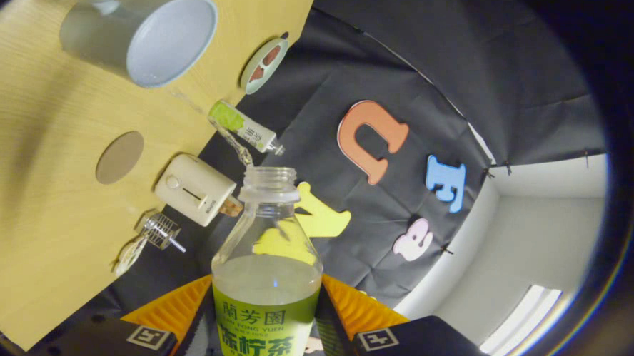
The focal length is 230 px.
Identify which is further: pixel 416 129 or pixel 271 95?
pixel 416 129

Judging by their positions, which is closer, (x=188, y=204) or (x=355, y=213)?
(x=188, y=204)

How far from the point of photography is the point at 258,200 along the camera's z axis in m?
0.106

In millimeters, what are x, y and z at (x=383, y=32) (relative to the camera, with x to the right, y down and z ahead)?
(313, -665, 717)

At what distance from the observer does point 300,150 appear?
30.79 inches

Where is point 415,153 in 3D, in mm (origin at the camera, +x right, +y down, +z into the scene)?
(440, -121, 947)

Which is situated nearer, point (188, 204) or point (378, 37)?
point (188, 204)

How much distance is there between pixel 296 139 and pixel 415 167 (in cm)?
55.3

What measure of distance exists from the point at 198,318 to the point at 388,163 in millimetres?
918

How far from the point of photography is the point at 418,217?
1033 millimetres

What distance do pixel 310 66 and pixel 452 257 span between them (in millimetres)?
1524

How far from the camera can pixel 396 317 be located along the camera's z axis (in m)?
0.084

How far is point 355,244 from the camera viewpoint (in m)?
0.948

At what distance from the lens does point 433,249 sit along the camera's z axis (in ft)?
3.742

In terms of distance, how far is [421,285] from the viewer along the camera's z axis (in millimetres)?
1225

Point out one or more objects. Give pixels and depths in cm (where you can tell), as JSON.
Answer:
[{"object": "table", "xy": [13, 220]}, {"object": "flat round brown coaster", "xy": [120, 157]}, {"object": "bottle", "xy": [266, 277], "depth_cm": 9.3}]

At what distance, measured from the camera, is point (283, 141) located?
2.483 feet
